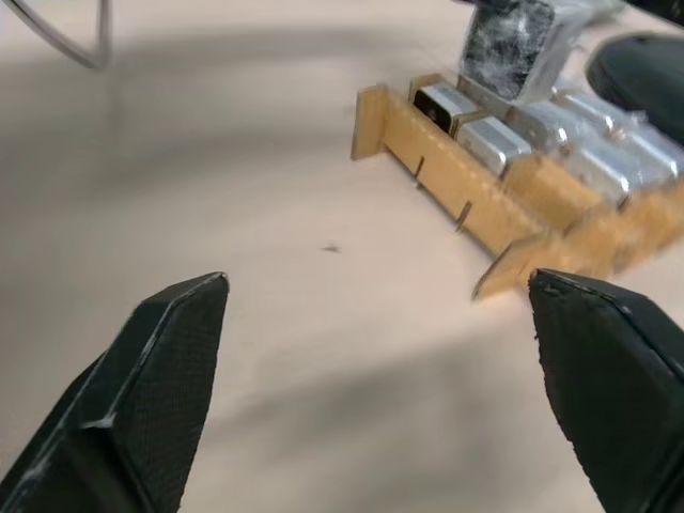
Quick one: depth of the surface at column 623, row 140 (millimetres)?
272 mm from the camera.
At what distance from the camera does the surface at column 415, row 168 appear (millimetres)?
It's 278 mm away.
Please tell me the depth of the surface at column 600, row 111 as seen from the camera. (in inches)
11.2 in from the camera.
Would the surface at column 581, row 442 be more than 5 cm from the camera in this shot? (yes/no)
Yes.
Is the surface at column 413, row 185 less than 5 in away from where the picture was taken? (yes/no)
No.
